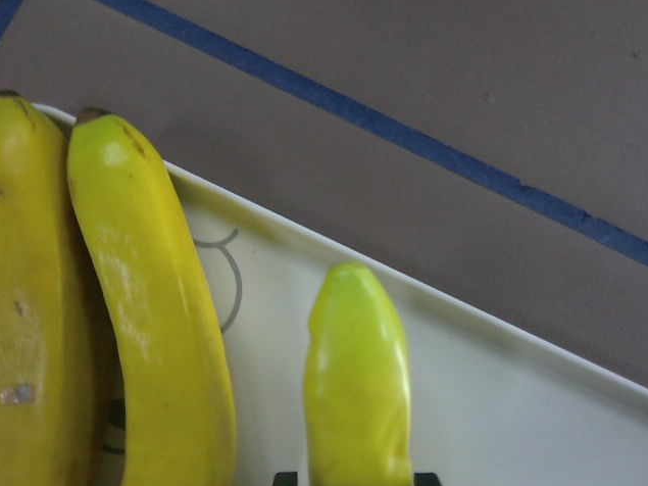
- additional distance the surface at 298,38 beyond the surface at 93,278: 1.5 inches
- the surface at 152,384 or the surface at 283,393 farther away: The surface at 283,393
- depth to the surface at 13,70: 8.0 inches
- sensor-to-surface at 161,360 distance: 6.0 inches
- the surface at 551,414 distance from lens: 7.5 inches
